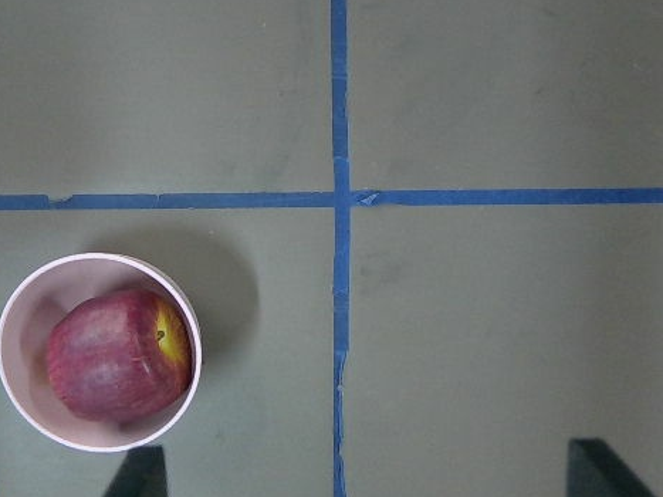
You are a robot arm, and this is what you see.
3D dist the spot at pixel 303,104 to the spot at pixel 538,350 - 220 mm
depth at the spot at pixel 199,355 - 380 mm
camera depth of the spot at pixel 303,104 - 409 mm
